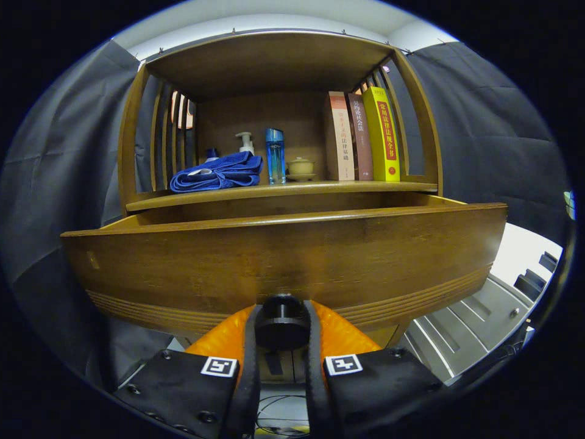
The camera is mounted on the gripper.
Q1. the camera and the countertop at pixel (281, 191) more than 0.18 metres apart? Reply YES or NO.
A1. YES

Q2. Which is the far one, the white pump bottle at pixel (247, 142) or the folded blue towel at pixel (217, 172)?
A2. the white pump bottle

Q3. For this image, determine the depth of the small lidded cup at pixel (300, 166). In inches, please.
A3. 21.5 inches

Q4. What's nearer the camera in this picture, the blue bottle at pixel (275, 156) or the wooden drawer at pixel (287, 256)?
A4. the wooden drawer

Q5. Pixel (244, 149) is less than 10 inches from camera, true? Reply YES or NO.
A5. NO

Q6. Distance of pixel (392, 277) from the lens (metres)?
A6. 0.153 metres

